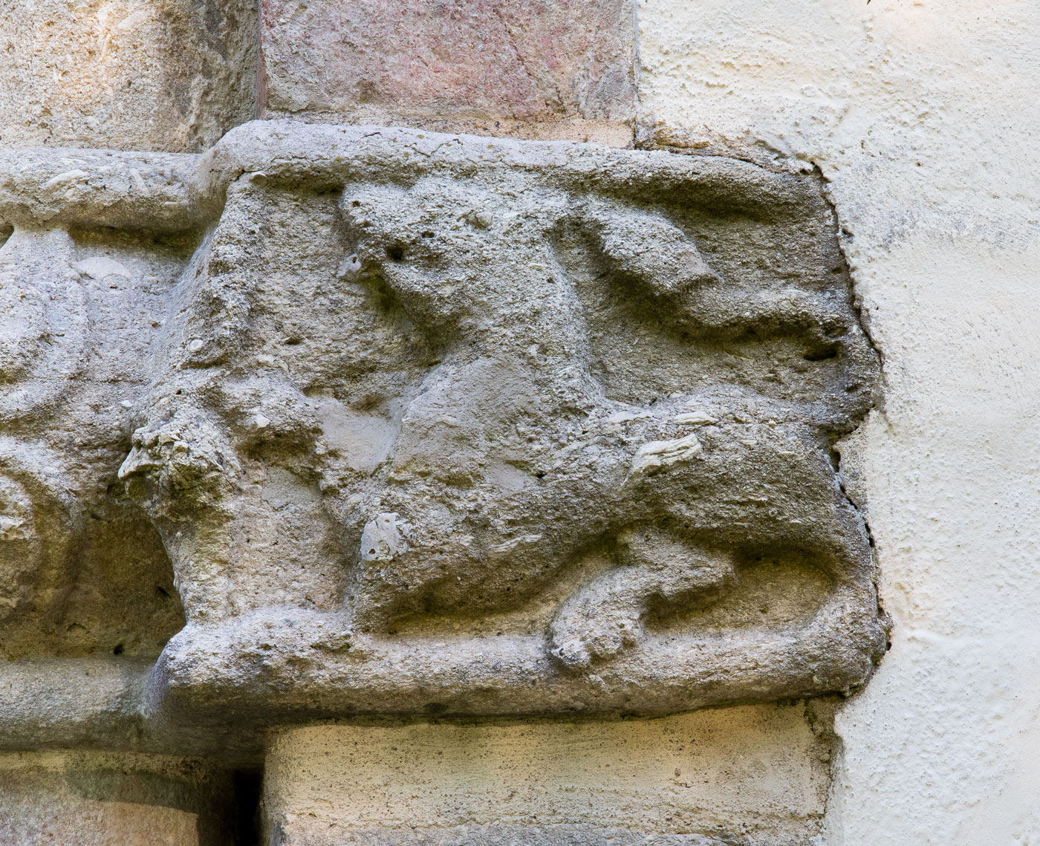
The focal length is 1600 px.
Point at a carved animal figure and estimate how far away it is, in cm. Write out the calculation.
Location: (507, 405)
Edges: (143, 415), (871, 384)
Apparent size = sqrt((871 - 143)^2 + (415 - 384)^2) = 729 px
Physical size: about 35.0 cm
Distance = focal length * physical size / apparent size = 1600 * 35.0 / 729 = 76.8 cm
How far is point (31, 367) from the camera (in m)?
0.78
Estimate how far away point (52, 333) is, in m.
0.79
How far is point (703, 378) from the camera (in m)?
0.79
